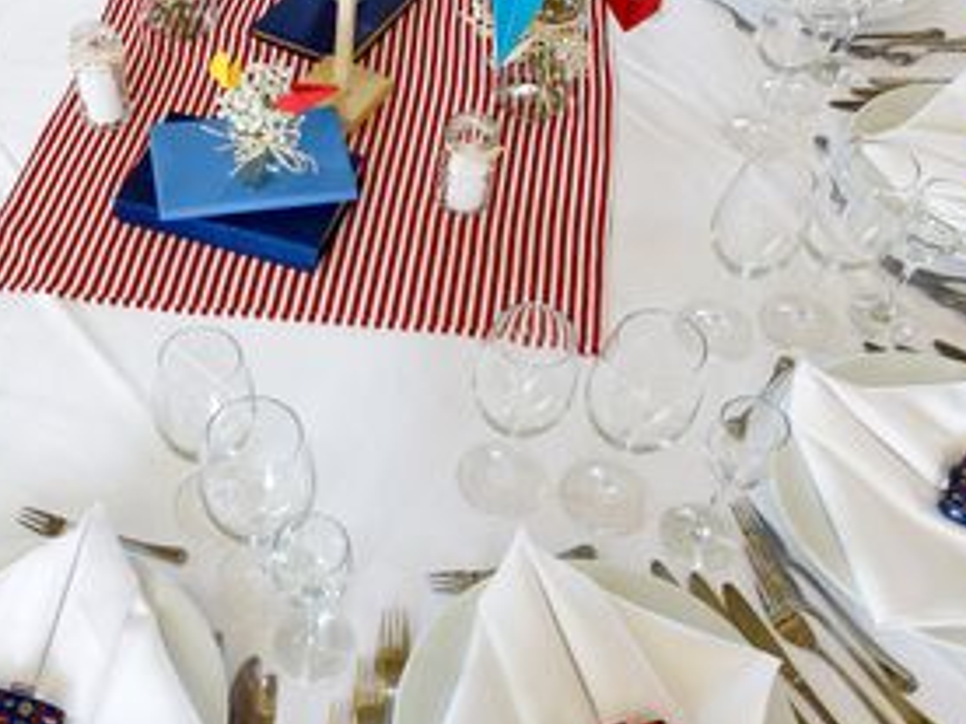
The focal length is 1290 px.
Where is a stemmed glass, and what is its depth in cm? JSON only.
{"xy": [635, 410], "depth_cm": 97.4}
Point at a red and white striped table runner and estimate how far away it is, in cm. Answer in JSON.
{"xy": [390, 211], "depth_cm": 118.9}
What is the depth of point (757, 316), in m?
1.10
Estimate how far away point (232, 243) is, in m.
1.15
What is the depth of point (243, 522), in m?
0.92
